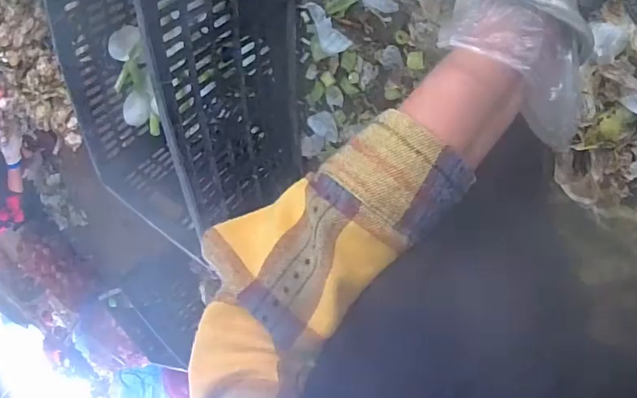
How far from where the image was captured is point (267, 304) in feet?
0.793

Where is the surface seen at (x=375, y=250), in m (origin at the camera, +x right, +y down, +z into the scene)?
(0.029, 0.026, 0.252)

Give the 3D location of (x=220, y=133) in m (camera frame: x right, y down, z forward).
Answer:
(-0.125, -0.077, 0.610)

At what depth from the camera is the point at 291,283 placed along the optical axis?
9.81 inches

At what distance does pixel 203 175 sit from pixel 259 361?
399 millimetres

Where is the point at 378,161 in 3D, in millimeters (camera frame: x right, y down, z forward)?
(30, -19, 246)

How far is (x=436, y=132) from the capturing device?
9.46 inches

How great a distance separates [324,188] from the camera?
0.259m

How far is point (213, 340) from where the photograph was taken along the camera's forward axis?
0.823ft

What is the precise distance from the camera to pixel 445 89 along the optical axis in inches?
9.29

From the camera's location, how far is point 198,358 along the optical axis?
0.830 feet

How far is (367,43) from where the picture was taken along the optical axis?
578 mm

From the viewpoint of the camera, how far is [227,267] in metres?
0.258
